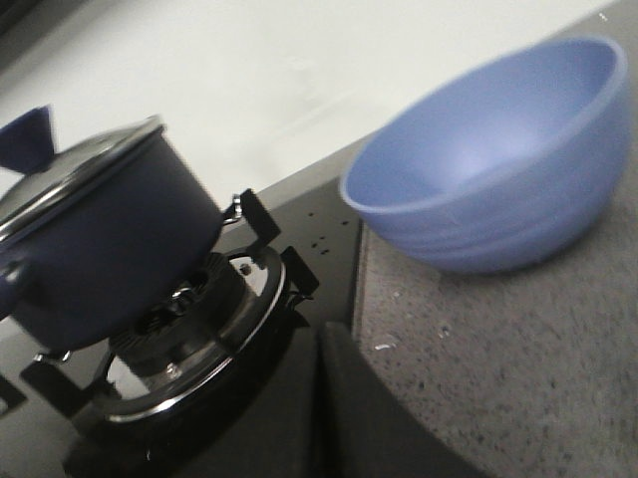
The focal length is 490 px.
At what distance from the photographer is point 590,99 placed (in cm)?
26.6

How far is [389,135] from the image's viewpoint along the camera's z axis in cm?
31.4

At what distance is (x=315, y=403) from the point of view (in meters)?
0.084

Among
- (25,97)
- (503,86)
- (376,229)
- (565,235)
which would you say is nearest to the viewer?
(565,235)

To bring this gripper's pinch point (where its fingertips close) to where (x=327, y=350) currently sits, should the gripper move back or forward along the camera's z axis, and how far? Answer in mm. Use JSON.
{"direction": "back", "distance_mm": 19}

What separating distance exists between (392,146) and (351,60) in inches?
10.71

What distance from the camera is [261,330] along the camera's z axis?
1.087 feet

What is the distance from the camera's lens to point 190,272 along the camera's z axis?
319 mm

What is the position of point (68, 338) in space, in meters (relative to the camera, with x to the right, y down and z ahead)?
(-0.158, 0.068, 0.305)

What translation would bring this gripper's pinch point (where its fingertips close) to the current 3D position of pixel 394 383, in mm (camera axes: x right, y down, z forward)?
(34, 44, 121)

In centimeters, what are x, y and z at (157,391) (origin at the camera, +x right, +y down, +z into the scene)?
(-11.0, 10.8, 32.5)

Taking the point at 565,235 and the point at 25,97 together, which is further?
the point at 25,97

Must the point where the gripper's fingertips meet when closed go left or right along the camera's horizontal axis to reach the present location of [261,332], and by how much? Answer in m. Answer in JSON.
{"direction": "left", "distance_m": 0.042}

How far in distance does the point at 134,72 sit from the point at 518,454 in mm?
555

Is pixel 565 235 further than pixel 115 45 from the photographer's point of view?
No

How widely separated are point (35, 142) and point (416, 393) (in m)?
0.278

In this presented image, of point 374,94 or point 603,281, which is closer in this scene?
point 603,281

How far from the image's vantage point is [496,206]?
0.193 m

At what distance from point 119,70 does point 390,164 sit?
40.9 cm

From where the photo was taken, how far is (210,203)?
350mm

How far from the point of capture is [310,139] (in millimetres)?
596

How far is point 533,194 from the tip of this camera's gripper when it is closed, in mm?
119

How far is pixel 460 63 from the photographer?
0.542 m

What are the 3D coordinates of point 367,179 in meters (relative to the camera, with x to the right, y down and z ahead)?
(0.027, -0.030, 0.296)

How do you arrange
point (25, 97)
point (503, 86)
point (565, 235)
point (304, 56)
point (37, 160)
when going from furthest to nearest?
point (25, 97), point (304, 56), point (37, 160), point (503, 86), point (565, 235)

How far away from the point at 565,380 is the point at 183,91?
51.4cm

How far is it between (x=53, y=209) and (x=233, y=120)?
1.136 ft
